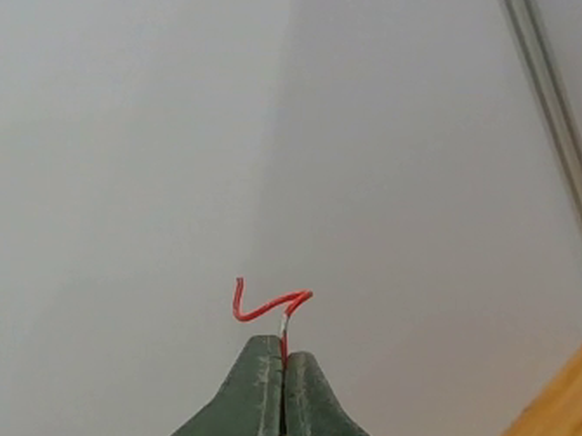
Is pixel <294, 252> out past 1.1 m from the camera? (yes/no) No
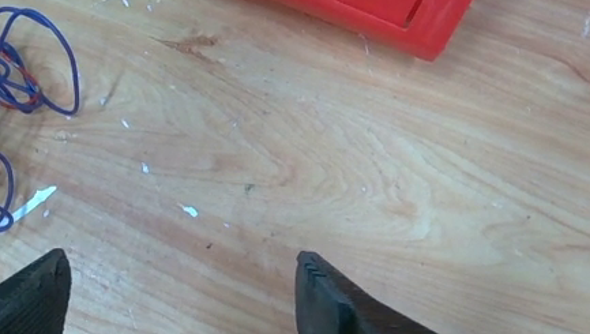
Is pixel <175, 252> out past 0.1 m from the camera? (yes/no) Yes
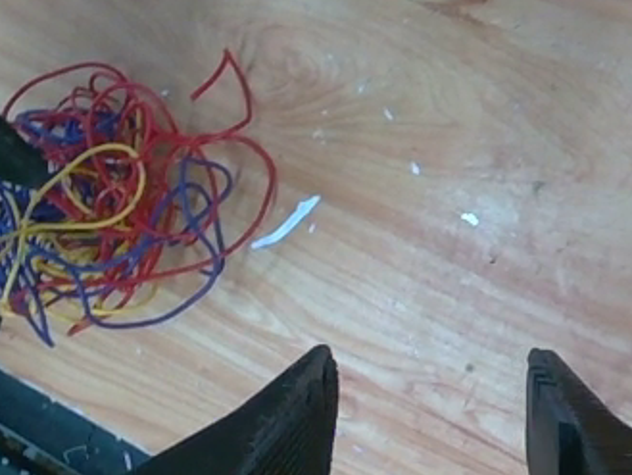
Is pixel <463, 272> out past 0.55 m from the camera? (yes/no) No
